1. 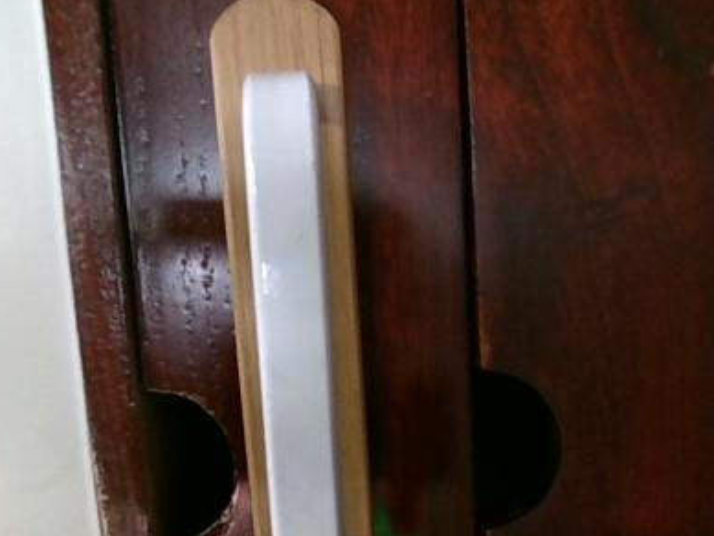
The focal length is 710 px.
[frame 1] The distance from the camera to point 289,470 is 0.14 m.
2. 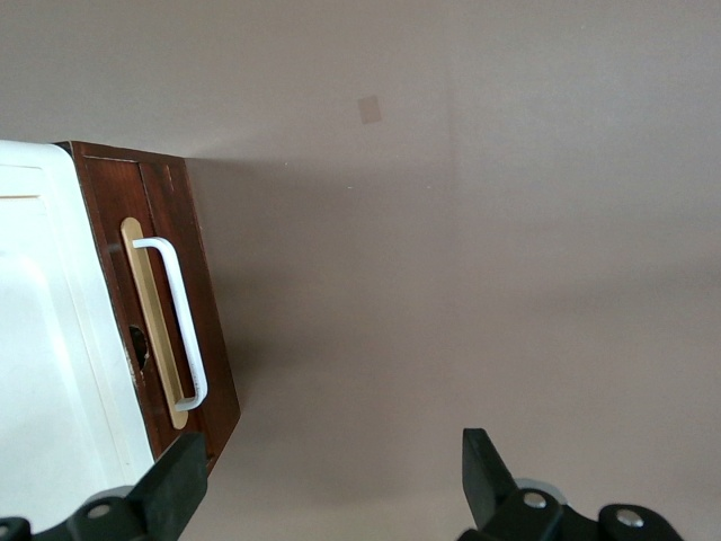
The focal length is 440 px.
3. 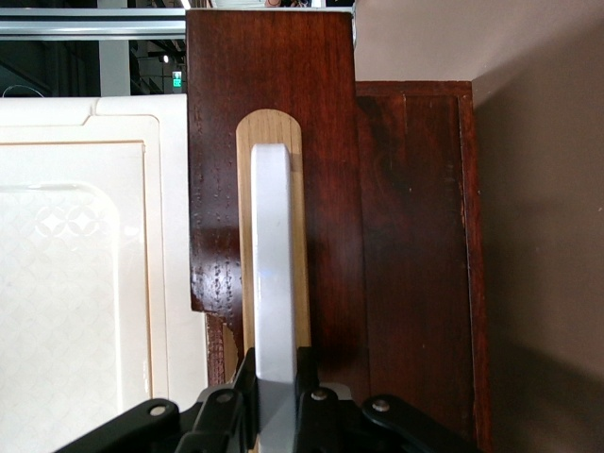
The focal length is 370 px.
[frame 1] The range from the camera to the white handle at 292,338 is 0.14 m.
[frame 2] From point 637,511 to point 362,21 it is 0.53 m.
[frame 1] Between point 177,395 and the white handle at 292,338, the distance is 0.05 m.
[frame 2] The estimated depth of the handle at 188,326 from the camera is 0.41 m.
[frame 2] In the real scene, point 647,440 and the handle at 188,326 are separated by 0.63 m, point to point.
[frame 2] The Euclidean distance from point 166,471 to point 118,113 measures 0.53 m.
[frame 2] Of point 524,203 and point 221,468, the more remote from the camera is point 221,468.
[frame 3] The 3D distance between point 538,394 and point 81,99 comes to 0.37 m.
